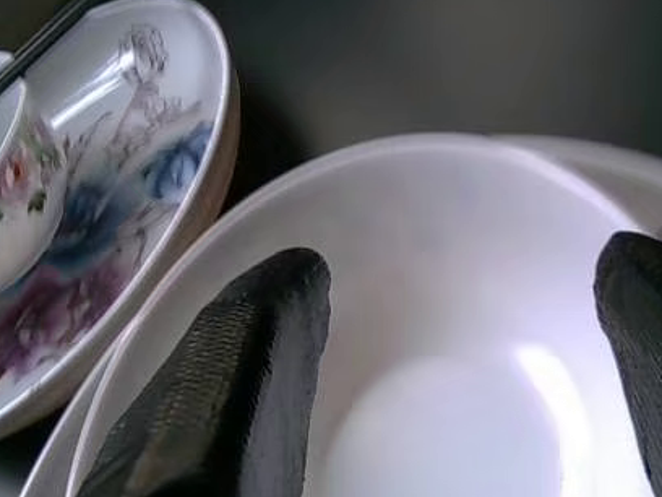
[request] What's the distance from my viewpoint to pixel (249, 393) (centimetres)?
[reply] 6.6 centimetres
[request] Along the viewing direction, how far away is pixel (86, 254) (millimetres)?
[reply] 274 millimetres
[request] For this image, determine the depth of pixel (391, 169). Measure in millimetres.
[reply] 157 millimetres
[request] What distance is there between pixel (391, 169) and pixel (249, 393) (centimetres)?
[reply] 9.9 centimetres
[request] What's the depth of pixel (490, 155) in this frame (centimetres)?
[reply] 13.9 centimetres
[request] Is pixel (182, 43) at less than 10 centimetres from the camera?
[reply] no
